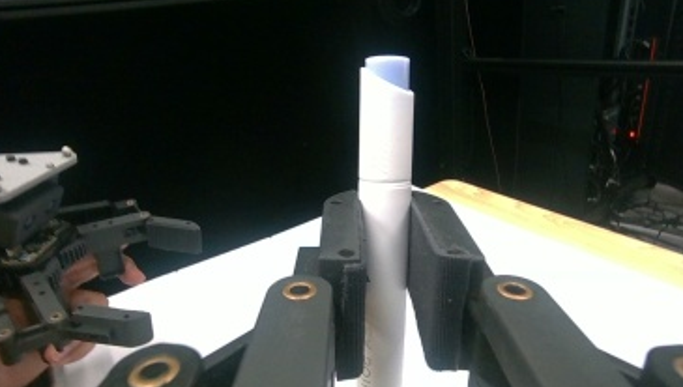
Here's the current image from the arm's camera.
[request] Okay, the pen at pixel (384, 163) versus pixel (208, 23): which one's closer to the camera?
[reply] Looks like the pen at pixel (384, 163).
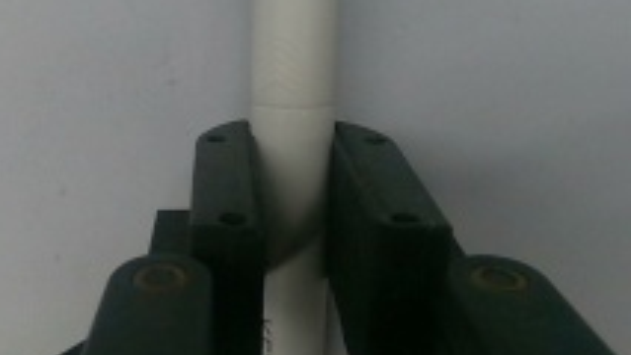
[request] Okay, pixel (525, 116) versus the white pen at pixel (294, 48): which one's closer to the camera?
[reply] Looks like the white pen at pixel (294, 48).
